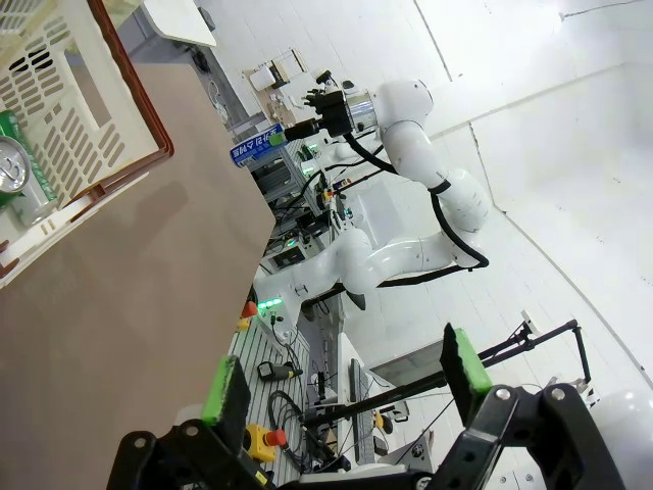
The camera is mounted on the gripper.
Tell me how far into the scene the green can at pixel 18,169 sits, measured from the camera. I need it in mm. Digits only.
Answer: 218
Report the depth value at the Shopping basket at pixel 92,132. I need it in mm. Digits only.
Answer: 326
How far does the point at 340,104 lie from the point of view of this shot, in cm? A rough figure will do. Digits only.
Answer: 72
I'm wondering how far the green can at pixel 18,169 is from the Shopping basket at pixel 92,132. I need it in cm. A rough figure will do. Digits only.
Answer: 12
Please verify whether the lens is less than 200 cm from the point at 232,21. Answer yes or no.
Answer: No
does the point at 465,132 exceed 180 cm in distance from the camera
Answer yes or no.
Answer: Yes
